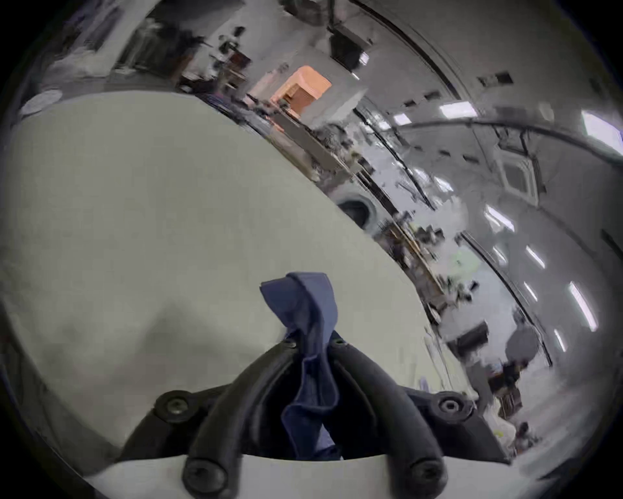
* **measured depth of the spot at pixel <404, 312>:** 79.5 cm
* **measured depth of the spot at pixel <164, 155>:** 27.5 cm
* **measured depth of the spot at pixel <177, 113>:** 38.5 cm
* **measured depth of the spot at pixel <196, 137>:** 39.8 cm
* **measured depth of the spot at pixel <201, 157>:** 37.1 cm
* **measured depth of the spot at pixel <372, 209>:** 160.6 cm
